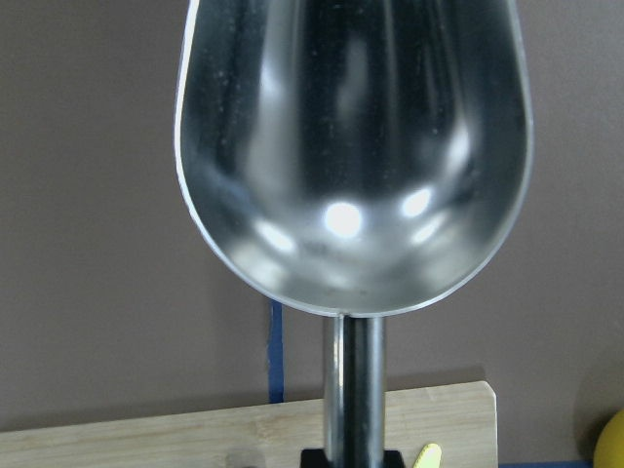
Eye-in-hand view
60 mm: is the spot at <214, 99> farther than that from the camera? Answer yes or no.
Yes
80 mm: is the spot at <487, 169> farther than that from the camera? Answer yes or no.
Yes
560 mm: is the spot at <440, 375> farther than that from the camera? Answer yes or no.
No
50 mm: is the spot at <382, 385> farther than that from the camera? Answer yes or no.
Yes
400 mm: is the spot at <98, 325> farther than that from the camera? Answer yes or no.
No
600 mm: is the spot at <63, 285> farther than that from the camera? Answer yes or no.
No
